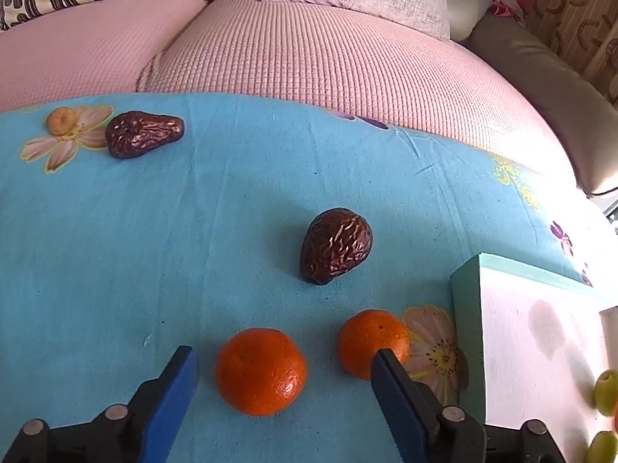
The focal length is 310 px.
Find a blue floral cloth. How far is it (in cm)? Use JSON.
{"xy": [43, 271], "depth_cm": 13.8}
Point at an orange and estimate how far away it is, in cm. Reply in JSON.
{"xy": [261, 369], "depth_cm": 11.5}
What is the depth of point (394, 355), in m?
0.108
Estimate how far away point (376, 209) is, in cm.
19.8
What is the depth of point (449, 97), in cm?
31.4
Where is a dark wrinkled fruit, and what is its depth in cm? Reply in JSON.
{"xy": [336, 244], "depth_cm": 15.4}
